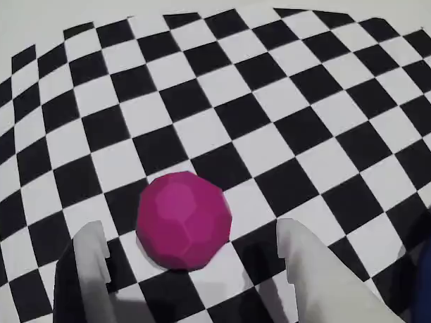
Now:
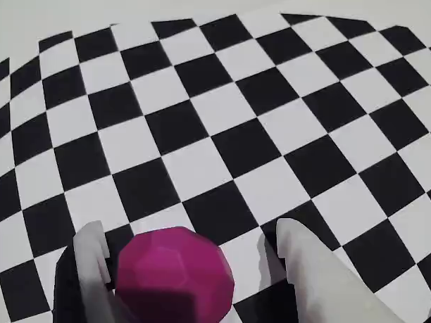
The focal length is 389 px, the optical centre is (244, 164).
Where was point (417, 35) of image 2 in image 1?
[392, 25]
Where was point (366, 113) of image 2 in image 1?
[343, 89]
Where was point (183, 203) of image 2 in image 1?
[191, 160]
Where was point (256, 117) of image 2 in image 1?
[251, 92]
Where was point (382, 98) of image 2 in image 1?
[358, 78]
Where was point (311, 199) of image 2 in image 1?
[295, 156]
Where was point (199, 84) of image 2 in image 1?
[204, 66]
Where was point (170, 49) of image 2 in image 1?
[179, 38]
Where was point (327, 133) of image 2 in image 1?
[310, 105]
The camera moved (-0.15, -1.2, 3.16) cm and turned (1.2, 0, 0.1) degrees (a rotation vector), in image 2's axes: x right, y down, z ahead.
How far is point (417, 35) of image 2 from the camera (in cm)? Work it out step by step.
In image 1: (392, 25)
Lens distortion: too large to triangulate
Depth ≈ 17.3 cm
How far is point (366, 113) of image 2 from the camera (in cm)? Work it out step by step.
In image 1: (343, 89)
Lens distortion: too large to triangulate
Depth ≈ 14.8 cm
